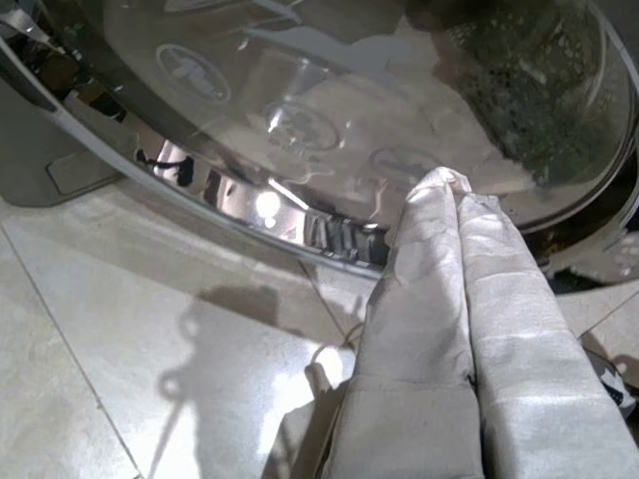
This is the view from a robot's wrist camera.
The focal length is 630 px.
Find the depth of the spot at pixel (73, 167). I need it in millimeters. Answer in a sentence.
The spot at pixel (73, 167) has a depth from the camera of 892 mm.

Estimate depth: the spot at pixel (301, 311). I need it in millimeters. Answer in a sentence.
The picture puts the spot at pixel (301, 311) at a depth of 1005 mm.

What depth would a depth sensor at the camera report for the spot at pixel (162, 220) (millimeters)? Answer in a sentence.
The camera sees the spot at pixel (162, 220) at a depth of 1014 mm.

what depth is the spot at pixel (588, 332) at
I need it in millimeters. Answer in a sentence.
The distance between the lens and the spot at pixel (588, 332) is 1075 mm.

Let me know the depth of the spot at pixel (29, 243). I need it in millimeters. Answer in a sentence.
From where the picture was taken, the spot at pixel (29, 243) is about 976 mm away.

please estimate depth for the spot at pixel (242, 439)
I need it in millimeters. Answer in a sentence.
The spot at pixel (242, 439) appears at a camera distance of 939 mm.

The spot at pixel (166, 423) — depth (millimeters)? Answer in a sentence.
Measured from the camera, the spot at pixel (166, 423) is 931 mm away.

